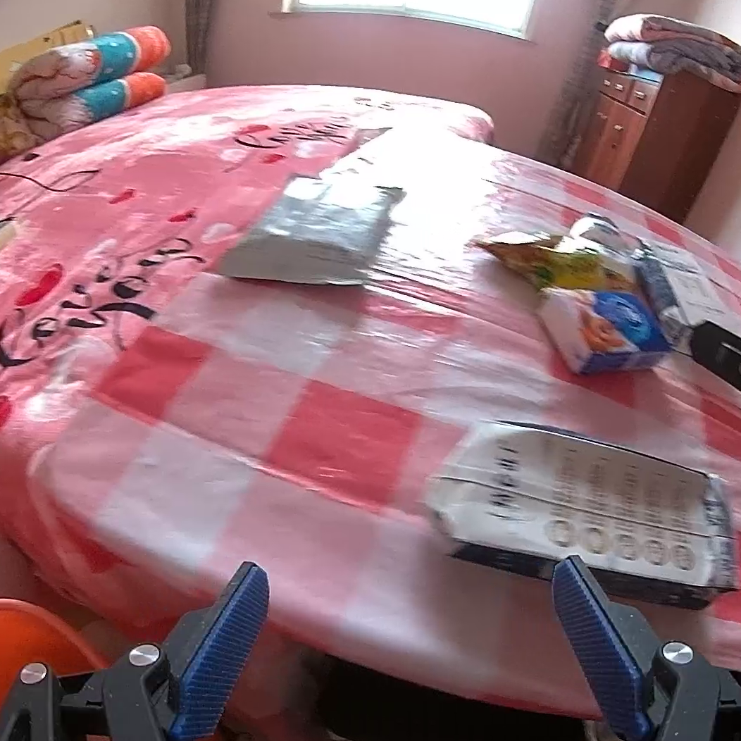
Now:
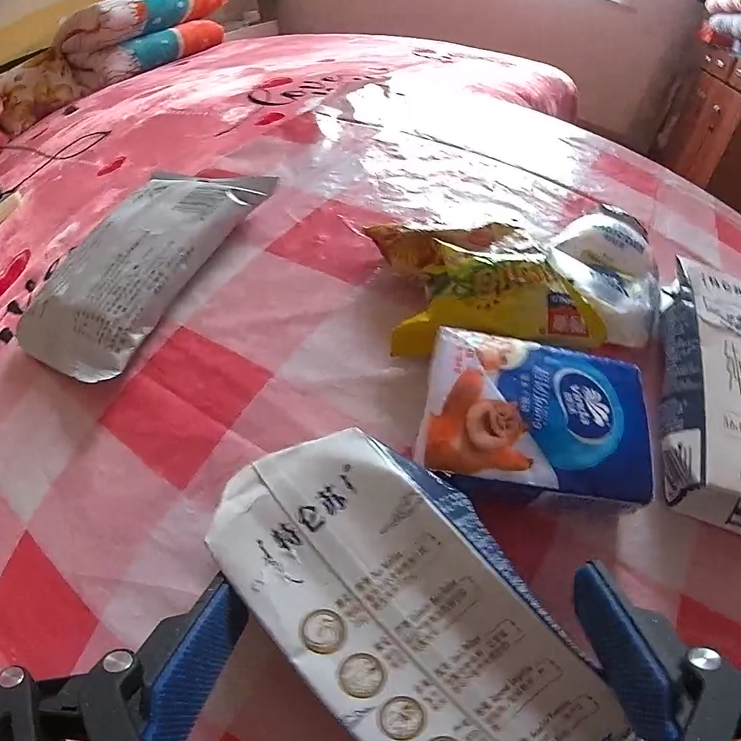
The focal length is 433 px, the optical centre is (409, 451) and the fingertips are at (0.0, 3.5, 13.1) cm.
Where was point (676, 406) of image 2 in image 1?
[662, 300]
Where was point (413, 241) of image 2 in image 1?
[516, 248]
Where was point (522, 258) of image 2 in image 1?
[587, 251]
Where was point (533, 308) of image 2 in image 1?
[600, 277]
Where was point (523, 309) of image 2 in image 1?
[597, 278]
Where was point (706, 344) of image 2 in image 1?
[668, 273]
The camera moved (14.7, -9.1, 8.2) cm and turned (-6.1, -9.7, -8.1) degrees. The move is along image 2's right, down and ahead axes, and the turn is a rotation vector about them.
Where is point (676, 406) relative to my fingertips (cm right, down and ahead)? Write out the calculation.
Same point in image 1: (662, 300)
Lens distortion: too large to triangulate
Estimated depth: about 13.9 cm
Right of the camera: about 10.0 cm
Down from the camera: about -1.7 cm
From the fingertips = (right, down, depth) - fingertips = (10.0, -1.7, 13.9) - (0.0, 3.5, 13.1) = (10.0, -5.2, 0.8) cm
Would the fingertips close on that exact spot? no
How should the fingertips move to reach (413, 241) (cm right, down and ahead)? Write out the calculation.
Same point in image 1: (516, 248)
Lens distortion: too large to triangulate
Estimated depth: about 16.5 cm
Right of the camera: about 0.2 cm
Down from the camera: about -8.7 cm
From the fingertips = (right, down, depth) - fingertips = (0.2, -8.7, 16.5) - (0.0, 3.5, 13.1) = (0.2, -12.2, 3.4) cm
Would the fingertips close on that exact spot? no
